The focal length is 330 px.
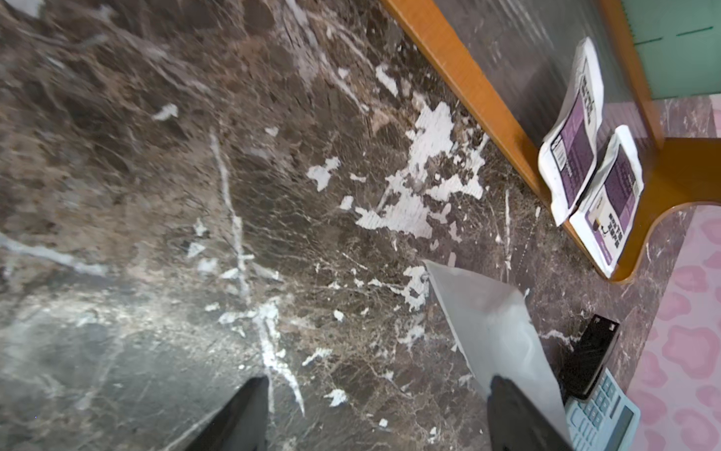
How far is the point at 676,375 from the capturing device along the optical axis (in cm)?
59.6

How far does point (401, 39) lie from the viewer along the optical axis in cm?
20.3

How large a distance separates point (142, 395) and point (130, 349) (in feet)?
0.080

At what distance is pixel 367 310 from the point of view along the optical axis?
233mm

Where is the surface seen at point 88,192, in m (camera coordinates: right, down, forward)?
(-0.112, -0.013, 0.144)

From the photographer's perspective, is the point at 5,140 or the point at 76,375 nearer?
the point at 5,140

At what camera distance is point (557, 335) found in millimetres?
389

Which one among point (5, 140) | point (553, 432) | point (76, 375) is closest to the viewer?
point (553, 432)

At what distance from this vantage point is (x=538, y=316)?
35.6cm

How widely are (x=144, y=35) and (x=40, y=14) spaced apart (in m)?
0.031

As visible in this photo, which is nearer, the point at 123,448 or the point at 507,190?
the point at 123,448

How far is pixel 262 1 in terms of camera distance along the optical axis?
16.1 centimetres

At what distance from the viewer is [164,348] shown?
0.171 m

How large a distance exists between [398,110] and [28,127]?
0.173 m

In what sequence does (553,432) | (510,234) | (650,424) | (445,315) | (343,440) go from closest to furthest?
(553,432) < (343,440) < (445,315) < (510,234) < (650,424)

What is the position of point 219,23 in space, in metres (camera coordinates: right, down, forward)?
(-0.065, -0.088, 0.154)

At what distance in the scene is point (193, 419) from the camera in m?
0.187

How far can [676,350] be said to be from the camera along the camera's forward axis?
0.609 m

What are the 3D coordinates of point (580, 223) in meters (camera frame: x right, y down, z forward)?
(0.209, -0.003, 0.303)

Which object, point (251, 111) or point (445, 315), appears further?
point (445, 315)

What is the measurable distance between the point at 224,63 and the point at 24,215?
9.7 centimetres

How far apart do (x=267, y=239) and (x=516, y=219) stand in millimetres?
229

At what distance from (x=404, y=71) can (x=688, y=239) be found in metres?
0.806
